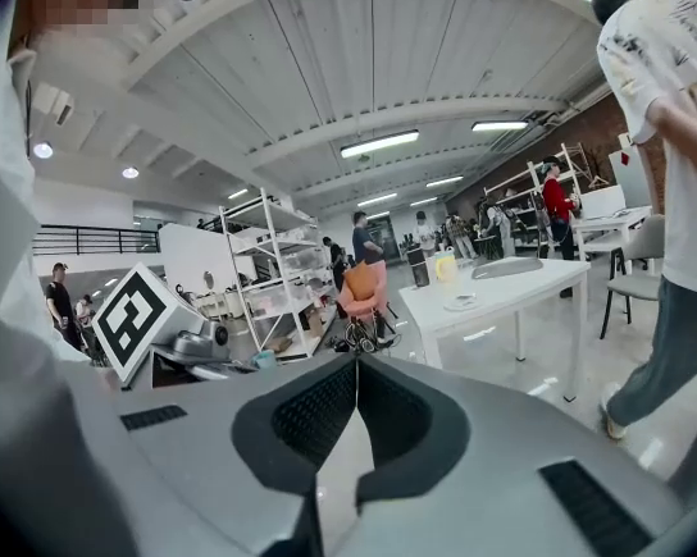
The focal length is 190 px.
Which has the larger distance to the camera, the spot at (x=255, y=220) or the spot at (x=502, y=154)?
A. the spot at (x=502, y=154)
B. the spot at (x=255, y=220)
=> A
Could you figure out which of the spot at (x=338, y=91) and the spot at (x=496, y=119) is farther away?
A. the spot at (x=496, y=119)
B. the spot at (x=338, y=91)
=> A
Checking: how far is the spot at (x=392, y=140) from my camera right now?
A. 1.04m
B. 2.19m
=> B
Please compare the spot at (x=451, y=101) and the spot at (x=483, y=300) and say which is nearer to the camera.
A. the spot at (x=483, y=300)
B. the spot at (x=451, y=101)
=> A
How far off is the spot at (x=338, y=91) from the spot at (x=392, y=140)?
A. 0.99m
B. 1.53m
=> A
